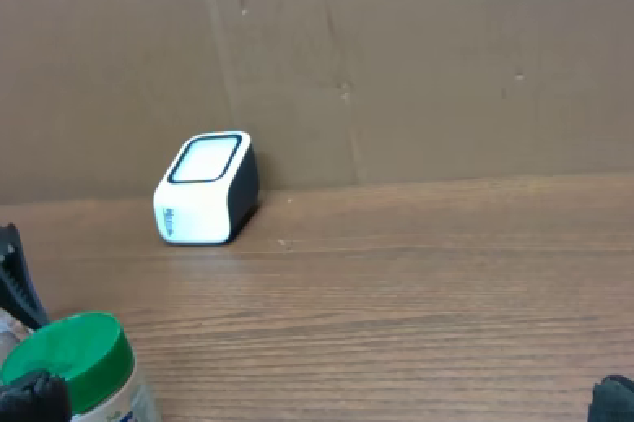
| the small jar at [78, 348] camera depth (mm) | 295 |
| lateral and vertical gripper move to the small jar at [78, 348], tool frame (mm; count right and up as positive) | (-148, -123) |
